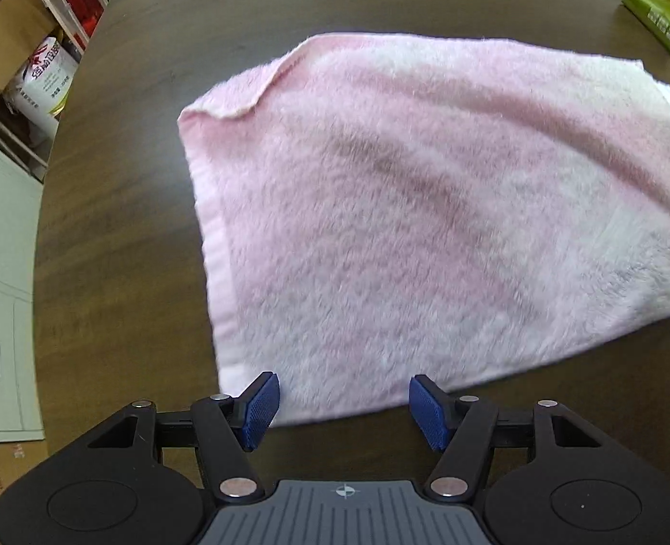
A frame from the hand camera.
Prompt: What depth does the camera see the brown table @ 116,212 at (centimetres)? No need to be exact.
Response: 21

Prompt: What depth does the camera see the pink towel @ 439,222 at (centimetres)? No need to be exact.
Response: 18

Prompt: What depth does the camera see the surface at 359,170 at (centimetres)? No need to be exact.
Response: 20

